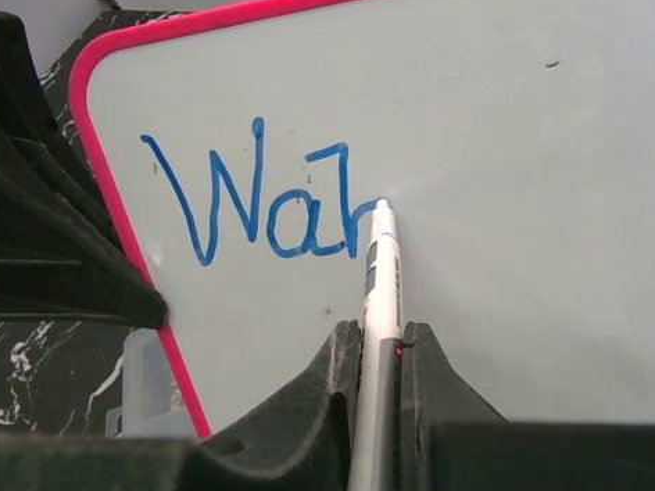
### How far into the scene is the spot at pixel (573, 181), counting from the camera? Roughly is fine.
18 cm

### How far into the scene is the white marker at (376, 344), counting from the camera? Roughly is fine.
13 cm

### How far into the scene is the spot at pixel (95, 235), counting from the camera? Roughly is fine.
23 cm

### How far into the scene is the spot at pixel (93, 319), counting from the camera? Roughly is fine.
24 cm

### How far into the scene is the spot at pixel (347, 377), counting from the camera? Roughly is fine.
11 cm

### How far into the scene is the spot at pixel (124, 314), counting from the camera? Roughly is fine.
24 cm

